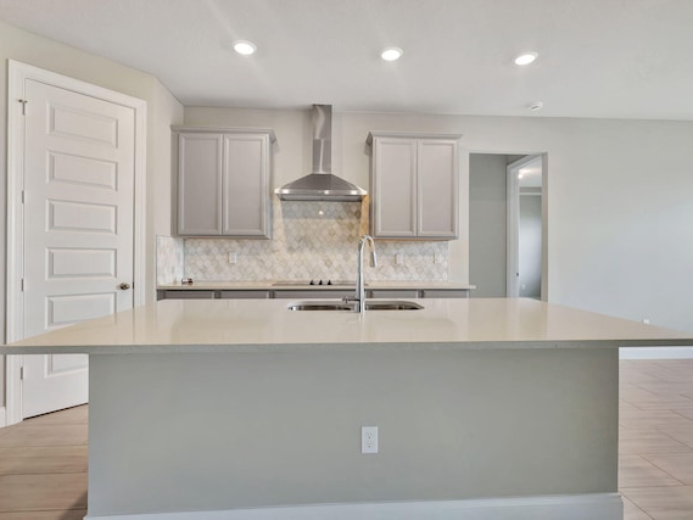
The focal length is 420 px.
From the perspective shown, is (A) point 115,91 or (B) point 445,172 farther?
(B) point 445,172

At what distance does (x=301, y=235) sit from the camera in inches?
171

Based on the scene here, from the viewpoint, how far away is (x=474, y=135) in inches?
175

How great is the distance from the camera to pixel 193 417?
1.61 meters

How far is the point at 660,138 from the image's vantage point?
15.2 ft

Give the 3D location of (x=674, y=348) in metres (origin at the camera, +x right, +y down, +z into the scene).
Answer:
(3.56, 0.97, 4.51)

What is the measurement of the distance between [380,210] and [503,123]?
1.74 m

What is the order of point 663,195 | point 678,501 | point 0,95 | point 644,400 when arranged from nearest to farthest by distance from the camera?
point 678,501 → point 0,95 → point 644,400 → point 663,195

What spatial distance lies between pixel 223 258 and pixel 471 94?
2924mm

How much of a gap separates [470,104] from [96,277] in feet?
12.1

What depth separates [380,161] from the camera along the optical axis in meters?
4.05

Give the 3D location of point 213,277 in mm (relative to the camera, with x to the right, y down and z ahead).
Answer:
(-1374, 176, 4295)

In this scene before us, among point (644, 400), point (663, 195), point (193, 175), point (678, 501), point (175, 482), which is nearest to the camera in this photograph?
point (175, 482)

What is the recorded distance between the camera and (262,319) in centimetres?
173

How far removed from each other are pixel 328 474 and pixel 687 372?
13.7 feet

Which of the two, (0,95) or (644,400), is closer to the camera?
(0,95)

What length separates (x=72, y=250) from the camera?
305cm

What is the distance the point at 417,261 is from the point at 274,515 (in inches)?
125

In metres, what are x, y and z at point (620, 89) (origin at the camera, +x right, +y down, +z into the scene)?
(2.49, -1.55, 3.78)

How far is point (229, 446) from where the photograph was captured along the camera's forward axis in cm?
163

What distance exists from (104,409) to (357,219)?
3148 millimetres

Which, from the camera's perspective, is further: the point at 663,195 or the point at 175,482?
the point at 663,195

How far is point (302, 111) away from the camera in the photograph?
14.2ft
